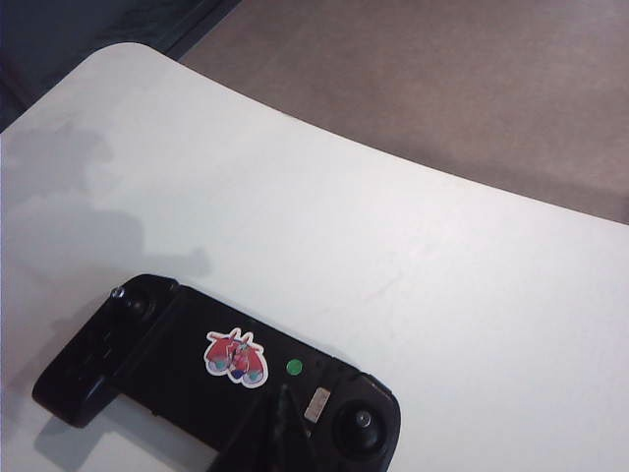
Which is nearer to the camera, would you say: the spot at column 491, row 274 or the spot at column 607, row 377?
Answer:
The spot at column 607, row 377.
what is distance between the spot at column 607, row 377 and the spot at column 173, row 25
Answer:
Roughly 187cm.
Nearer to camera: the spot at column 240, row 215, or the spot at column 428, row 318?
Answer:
The spot at column 428, row 318.
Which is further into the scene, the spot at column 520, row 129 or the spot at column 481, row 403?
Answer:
The spot at column 520, row 129.
